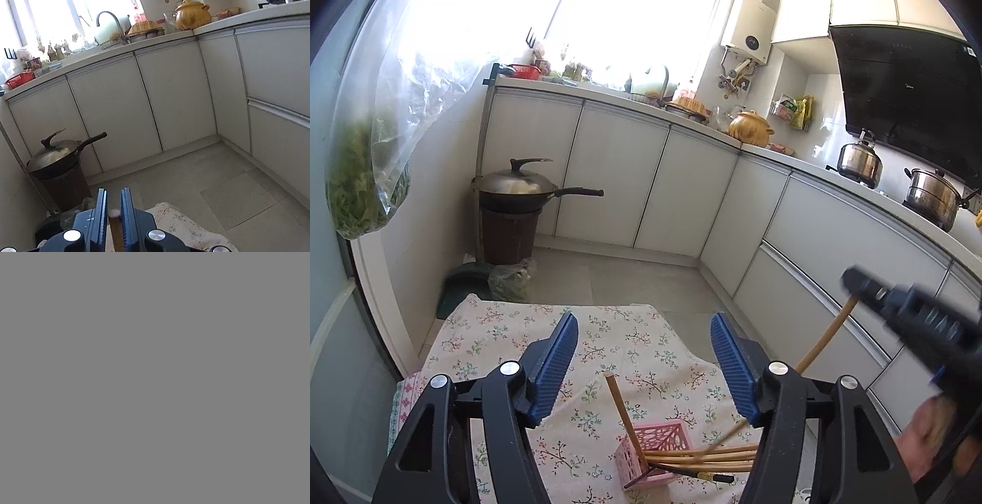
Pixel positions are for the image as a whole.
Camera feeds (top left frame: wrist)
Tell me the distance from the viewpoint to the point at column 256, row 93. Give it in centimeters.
Estimated at 84.4 centimeters.
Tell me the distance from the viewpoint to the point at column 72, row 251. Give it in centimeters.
Estimated at 6.2 centimeters.
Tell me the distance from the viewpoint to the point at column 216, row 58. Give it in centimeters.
Estimated at 107.5 centimeters.
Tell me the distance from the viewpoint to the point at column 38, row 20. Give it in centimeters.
Estimated at 147.6 centimeters.
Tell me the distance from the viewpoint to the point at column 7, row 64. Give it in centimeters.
Estimated at 114.2 centimeters.
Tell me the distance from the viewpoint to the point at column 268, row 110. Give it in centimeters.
Estimated at 80.0 centimeters.
